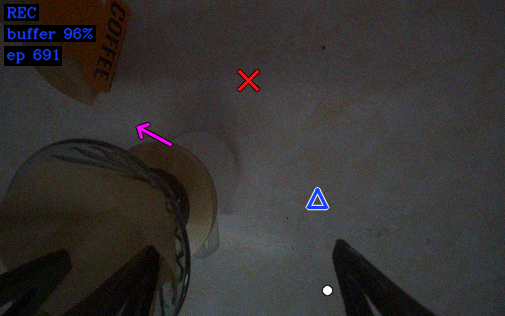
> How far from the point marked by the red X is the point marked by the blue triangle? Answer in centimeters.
16.5cm.
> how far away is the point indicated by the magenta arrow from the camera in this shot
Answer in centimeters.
25.1cm.
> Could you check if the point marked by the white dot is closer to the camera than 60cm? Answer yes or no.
Yes.
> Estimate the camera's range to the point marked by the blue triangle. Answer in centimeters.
22.5cm.
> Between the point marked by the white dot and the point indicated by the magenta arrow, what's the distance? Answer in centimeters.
33.1cm.
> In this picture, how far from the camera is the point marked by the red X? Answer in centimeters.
22.4cm.
